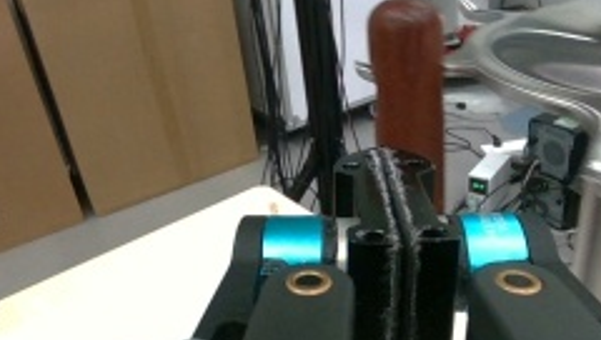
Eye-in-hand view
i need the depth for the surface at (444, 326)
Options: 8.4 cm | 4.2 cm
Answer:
8.4 cm
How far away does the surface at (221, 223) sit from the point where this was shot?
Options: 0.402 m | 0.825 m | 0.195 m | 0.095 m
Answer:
0.825 m
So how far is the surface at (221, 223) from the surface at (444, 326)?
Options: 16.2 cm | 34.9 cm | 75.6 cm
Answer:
75.6 cm
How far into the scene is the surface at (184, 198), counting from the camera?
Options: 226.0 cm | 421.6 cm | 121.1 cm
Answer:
226.0 cm
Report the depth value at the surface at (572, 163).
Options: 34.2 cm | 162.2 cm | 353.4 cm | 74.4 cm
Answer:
162.2 cm
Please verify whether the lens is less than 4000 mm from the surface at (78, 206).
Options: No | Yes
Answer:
Yes
